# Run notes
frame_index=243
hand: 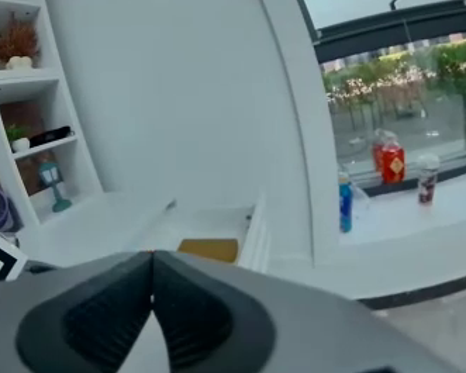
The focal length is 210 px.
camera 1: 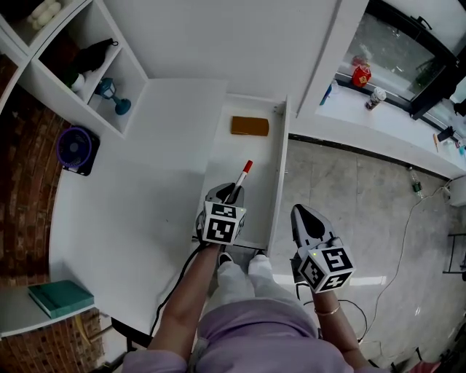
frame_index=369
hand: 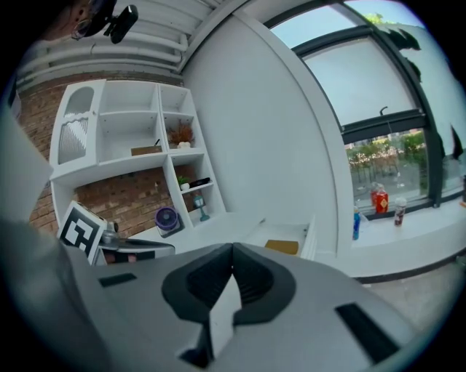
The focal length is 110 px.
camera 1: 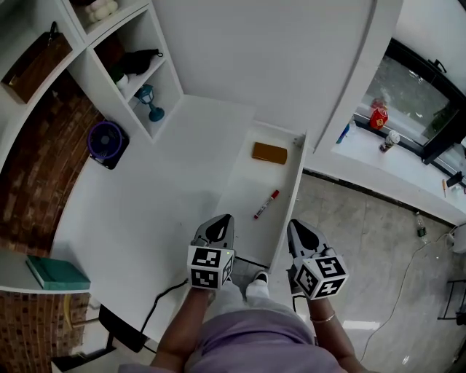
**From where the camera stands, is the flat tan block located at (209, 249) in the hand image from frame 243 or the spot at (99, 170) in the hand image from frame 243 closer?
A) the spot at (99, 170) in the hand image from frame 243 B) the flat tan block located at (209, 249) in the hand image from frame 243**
B) the flat tan block located at (209, 249) in the hand image from frame 243

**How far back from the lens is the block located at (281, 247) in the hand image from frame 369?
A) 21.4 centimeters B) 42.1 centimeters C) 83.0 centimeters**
B) 42.1 centimeters

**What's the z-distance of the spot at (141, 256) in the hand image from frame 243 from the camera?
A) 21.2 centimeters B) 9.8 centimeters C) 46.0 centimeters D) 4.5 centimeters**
B) 9.8 centimeters

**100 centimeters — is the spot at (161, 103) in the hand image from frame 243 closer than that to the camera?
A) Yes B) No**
A) Yes

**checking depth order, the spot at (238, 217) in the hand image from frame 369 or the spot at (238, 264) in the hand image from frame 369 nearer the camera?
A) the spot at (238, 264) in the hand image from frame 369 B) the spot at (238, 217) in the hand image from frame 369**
A) the spot at (238, 264) in the hand image from frame 369

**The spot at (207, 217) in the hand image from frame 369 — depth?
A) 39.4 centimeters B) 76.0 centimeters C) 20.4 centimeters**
B) 76.0 centimeters

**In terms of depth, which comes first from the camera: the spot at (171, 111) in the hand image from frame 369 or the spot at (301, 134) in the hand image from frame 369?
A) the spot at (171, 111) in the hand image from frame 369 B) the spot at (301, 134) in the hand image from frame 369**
B) the spot at (301, 134) in the hand image from frame 369

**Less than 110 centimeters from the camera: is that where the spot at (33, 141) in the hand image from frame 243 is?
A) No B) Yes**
B) Yes

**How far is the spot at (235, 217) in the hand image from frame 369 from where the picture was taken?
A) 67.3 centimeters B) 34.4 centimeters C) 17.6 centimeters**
A) 67.3 centimeters

